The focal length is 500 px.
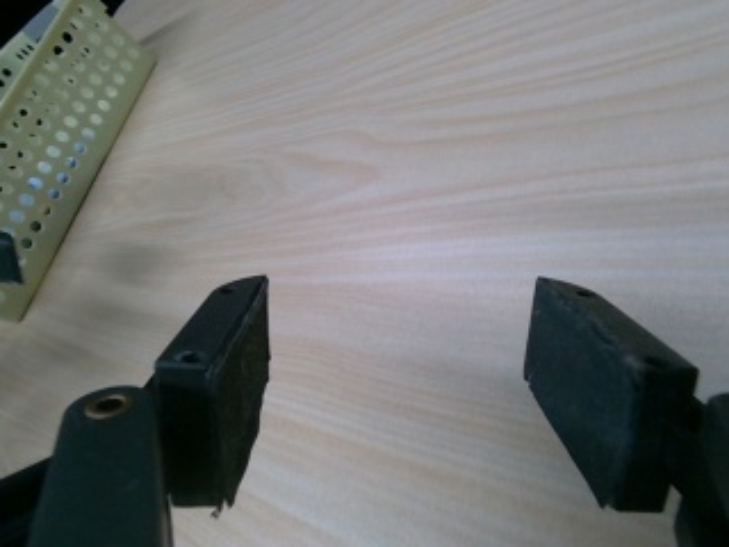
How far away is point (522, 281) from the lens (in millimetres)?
149

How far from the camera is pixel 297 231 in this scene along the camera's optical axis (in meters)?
0.22

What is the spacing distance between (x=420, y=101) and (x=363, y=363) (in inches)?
4.54

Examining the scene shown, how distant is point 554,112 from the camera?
0.552 feet

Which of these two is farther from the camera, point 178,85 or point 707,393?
point 178,85

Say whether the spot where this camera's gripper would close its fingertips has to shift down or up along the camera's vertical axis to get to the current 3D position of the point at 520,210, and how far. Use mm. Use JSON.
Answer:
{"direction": "up", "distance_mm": 27}

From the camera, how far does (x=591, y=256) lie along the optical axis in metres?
0.14

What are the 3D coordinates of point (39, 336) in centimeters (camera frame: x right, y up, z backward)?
(-23.0, -4.5, -34.3)

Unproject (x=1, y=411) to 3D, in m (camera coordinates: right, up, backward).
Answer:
(-0.246, -0.093, -0.325)

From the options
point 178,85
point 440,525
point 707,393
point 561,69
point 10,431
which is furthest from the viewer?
point 178,85

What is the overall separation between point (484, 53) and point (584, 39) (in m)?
0.04

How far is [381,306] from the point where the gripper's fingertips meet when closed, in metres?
0.06

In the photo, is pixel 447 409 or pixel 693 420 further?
pixel 447 409

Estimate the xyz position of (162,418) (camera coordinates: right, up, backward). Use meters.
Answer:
(-0.028, -0.020, -0.067)

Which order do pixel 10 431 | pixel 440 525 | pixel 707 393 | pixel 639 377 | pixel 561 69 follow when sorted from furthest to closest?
pixel 10 431, pixel 561 69, pixel 440 525, pixel 707 393, pixel 639 377

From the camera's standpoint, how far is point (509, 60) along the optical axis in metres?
0.19

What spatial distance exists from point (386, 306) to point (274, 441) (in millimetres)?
63

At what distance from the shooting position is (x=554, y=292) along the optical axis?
0.294ft

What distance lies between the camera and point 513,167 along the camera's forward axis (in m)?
0.17

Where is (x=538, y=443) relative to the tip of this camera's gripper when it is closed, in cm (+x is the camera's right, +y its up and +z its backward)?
(3.9, -3.7, -1.4)

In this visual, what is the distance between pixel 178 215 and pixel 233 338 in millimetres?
243

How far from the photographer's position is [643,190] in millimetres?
139

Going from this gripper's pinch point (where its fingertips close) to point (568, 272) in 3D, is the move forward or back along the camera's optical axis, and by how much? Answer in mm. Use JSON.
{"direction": "forward", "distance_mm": 29}

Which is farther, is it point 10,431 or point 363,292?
point 10,431

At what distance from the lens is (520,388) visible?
0.445 feet

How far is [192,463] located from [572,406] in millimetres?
61

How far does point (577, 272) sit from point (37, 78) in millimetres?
423
